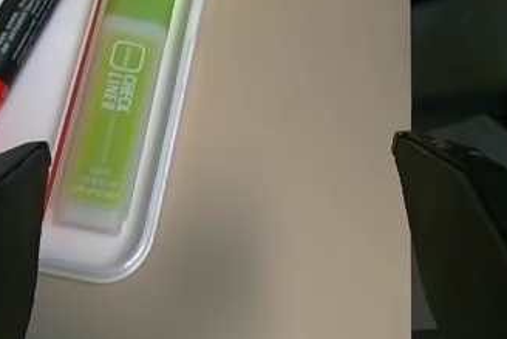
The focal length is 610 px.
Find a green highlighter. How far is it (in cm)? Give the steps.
Position in the image: (108, 127)
Edge pixels: (87, 80), (153, 95)
Span in pixels = sqrt((153 - 87)^2 + (95 - 80)^2) = 68 px
True span ≈ 2.5 cm
Depth = focal length * true span / span in pixels = 610 * 2.5 / 68 = 22.4 cm
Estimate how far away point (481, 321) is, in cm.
8.8
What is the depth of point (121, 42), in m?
0.230
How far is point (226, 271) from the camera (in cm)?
21.4
